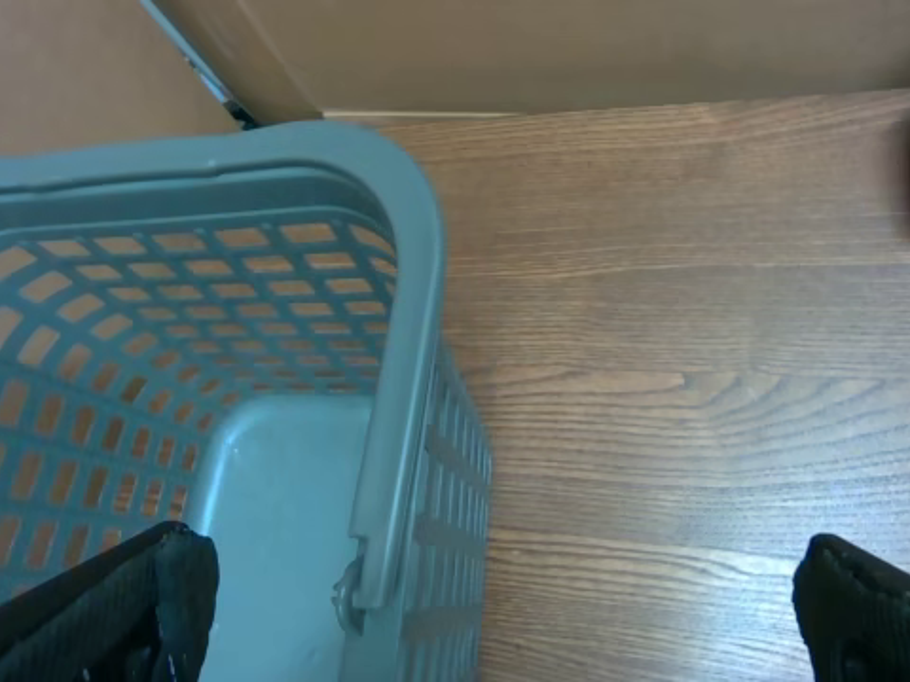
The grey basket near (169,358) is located 395 mm from the end effector's fingertips.
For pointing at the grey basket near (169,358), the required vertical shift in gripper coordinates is down.
